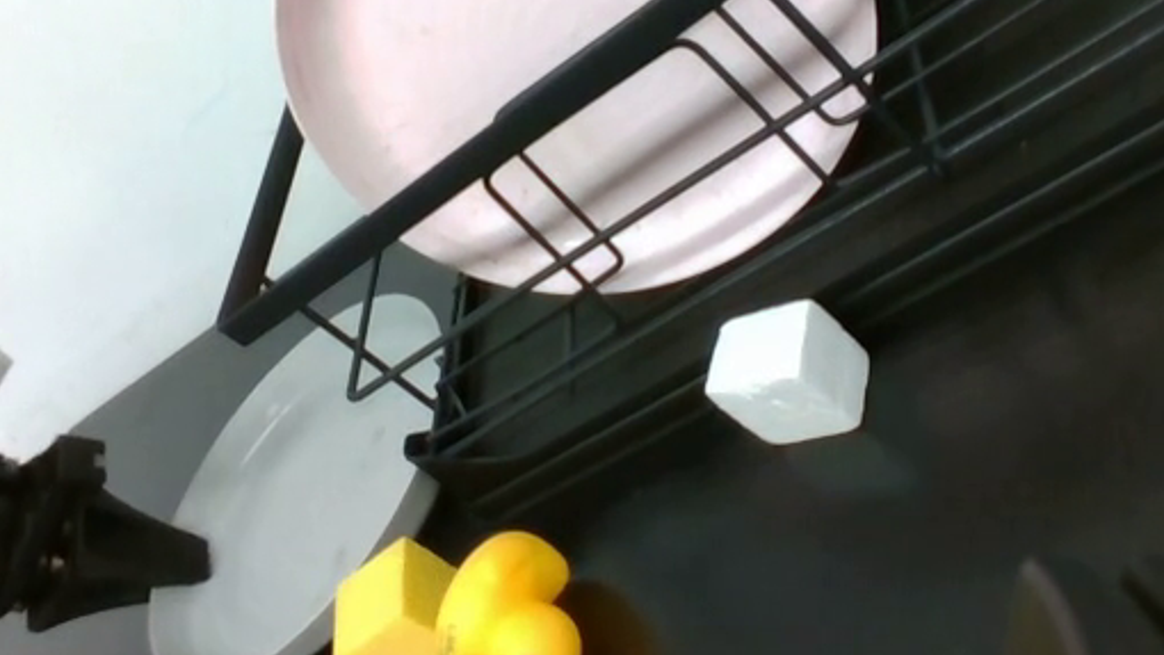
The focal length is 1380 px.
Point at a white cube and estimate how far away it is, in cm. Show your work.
Position in the image: (786, 373)
Opposite edges: (705, 388), (867, 359)
Span in the image = sqrt((867 - 705)^2 + (388 - 359)^2) = 165 px
True span ≈ 5.0 cm
Distance from the camera = focal length * true span / span in the image = 1380 * 5.0 / 165 = 41.8 cm
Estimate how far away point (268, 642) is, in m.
0.566
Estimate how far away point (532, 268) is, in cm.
49.7
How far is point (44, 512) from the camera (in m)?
0.565
